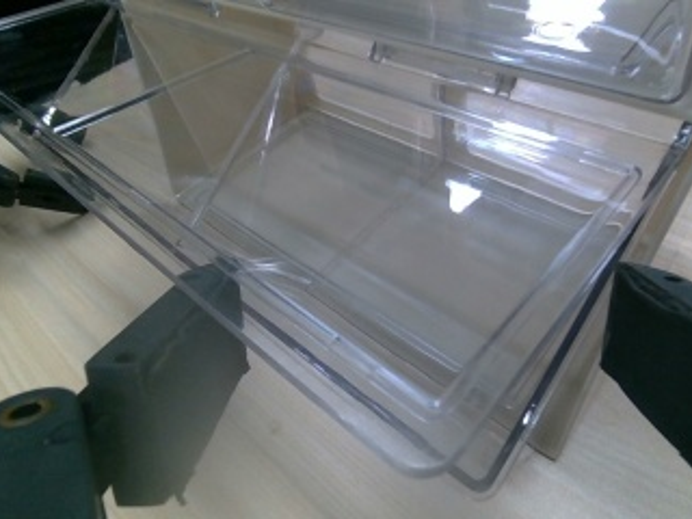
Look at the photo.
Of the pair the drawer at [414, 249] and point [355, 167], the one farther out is point [355, 167].
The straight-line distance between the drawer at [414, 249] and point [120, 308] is 16.6cm.
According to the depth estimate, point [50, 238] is 32.4cm from the camera.
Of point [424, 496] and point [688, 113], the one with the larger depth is point [424, 496].
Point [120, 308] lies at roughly 27.0cm from the camera.
